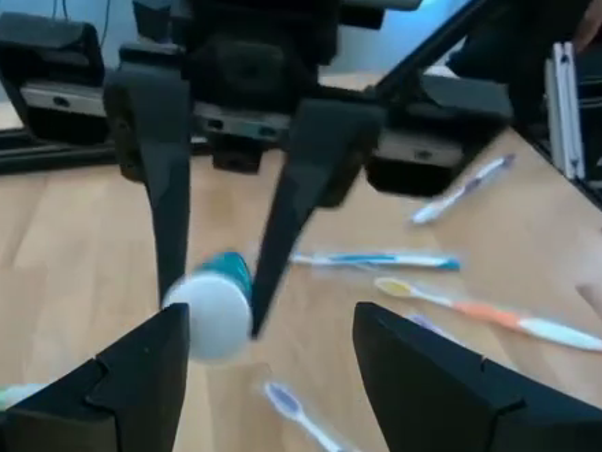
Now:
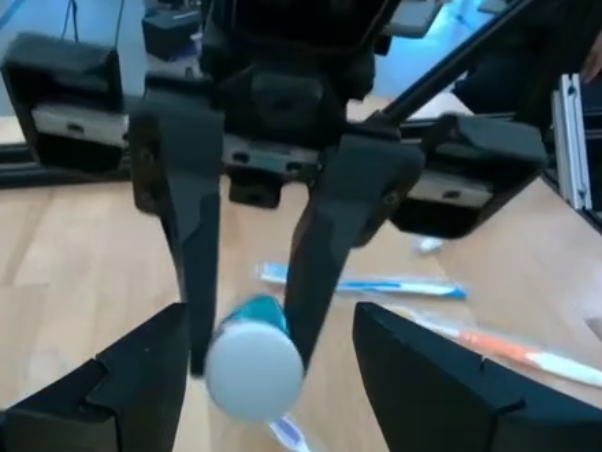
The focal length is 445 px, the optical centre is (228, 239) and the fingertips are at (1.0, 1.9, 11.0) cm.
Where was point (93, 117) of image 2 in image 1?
[78, 91]
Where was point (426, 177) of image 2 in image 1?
[394, 137]
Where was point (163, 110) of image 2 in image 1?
[134, 80]
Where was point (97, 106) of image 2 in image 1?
[81, 80]
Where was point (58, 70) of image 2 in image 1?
[38, 46]
